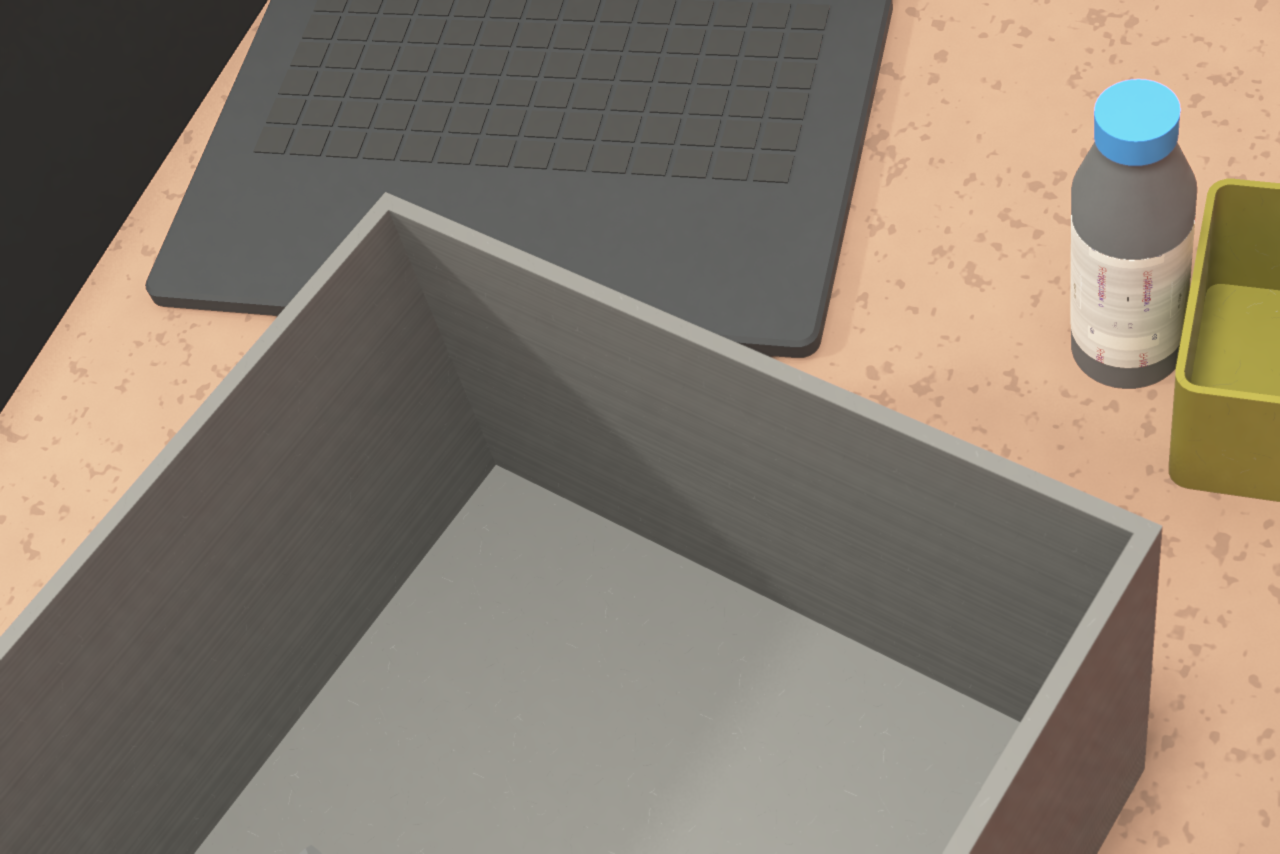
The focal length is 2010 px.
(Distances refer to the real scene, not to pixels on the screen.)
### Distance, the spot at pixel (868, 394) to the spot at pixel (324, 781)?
27.3 centimeters.

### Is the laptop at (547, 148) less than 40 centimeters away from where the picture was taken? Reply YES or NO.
NO.

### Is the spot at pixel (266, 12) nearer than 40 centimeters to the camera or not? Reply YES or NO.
NO.

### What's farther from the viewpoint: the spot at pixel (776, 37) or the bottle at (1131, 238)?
The spot at pixel (776, 37).

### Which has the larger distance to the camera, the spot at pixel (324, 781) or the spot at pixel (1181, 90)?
The spot at pixel (1181, 90).

